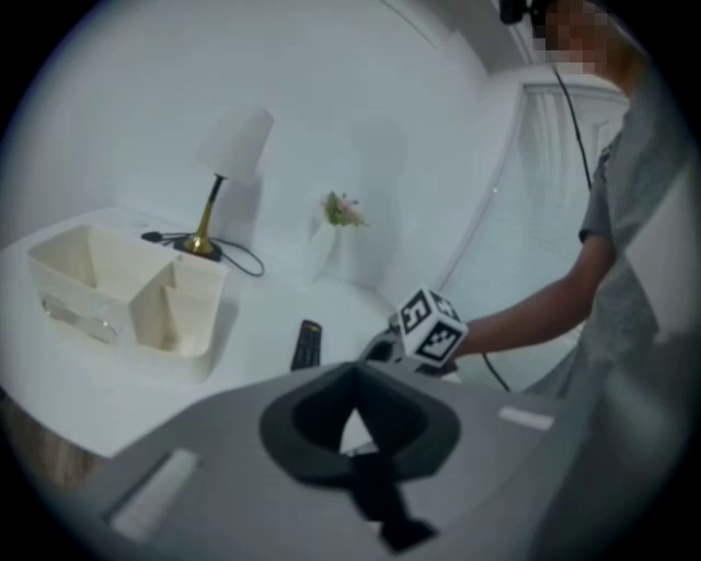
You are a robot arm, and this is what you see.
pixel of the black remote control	(307, 342)
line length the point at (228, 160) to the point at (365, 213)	51 cm.
